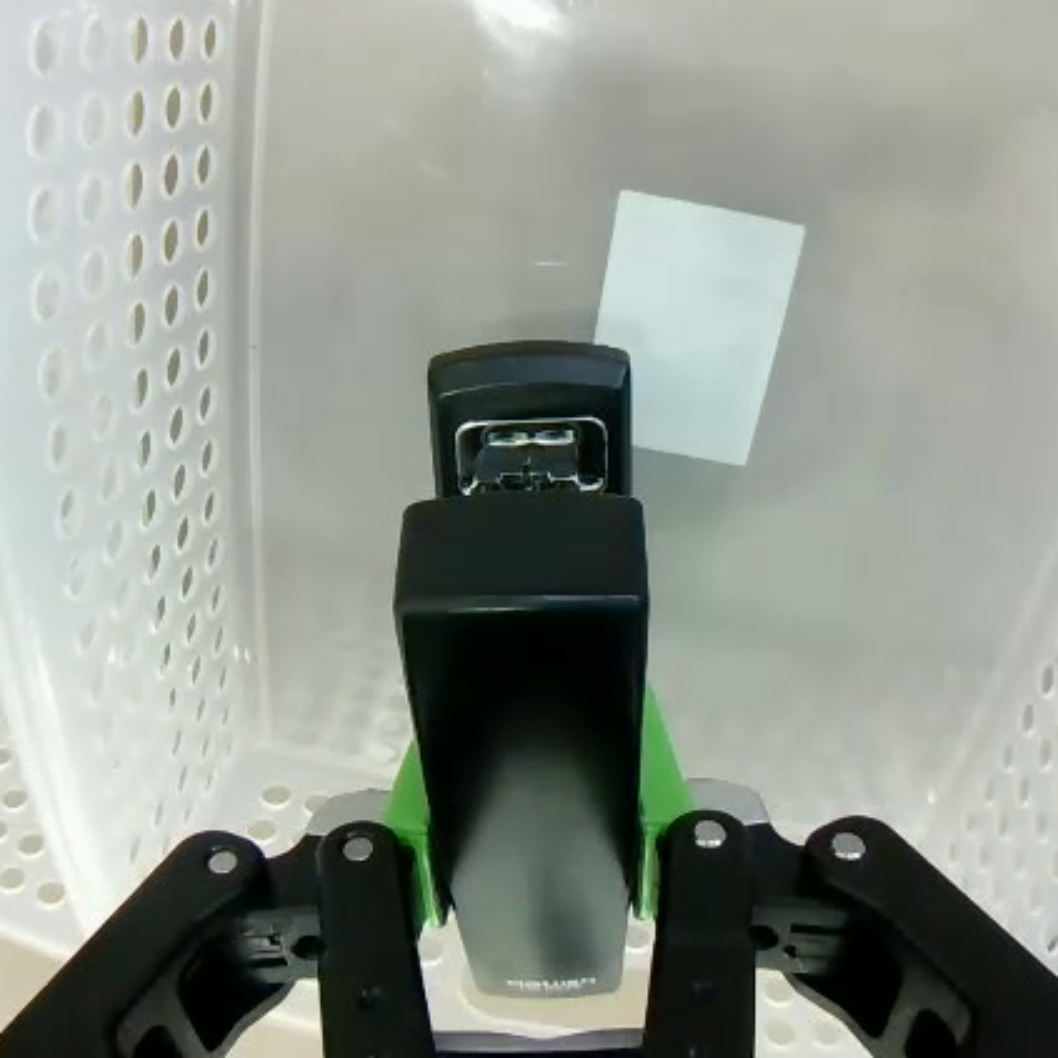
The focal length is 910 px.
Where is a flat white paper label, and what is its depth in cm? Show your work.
Location: (704, 328)
Edges: (599, 312), (776, 347)
Span in the image = sqrt((776 - 599)^2 + (347 - 312)^2) = 180 px
True span: about 3.5 cm
Distance = focal length * true span / span in the image = 910 * 3.5 / 180 = 17.7 cm
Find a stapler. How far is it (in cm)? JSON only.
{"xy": [529, 691], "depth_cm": 9.5}
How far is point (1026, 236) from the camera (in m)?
0.153
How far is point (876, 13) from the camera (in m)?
0.140
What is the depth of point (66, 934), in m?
0.177
